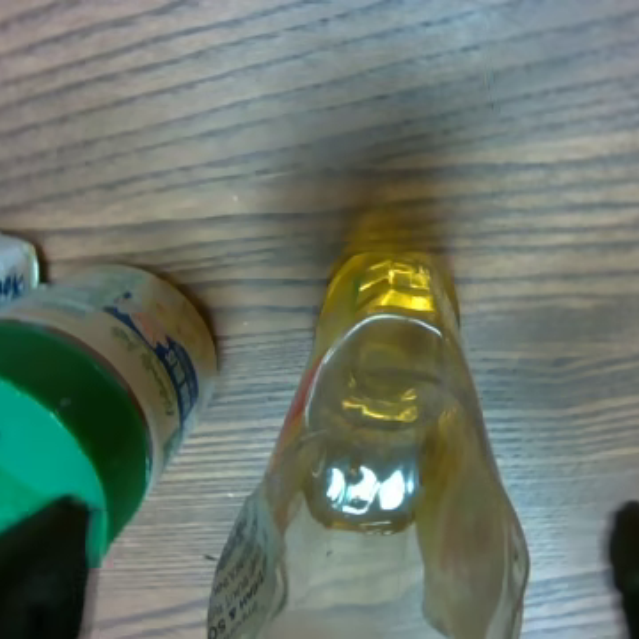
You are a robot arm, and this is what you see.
How far is the green-lidded jar at 36,409 displaced sideways from the gripper fingers in metres? Format: JSON Count left as positive.
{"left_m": 0.069}
Forward gap along the tool axis between gripper tips and the green-lidded jar at 36,409 in metres? Format: JSON
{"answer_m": 0.029}
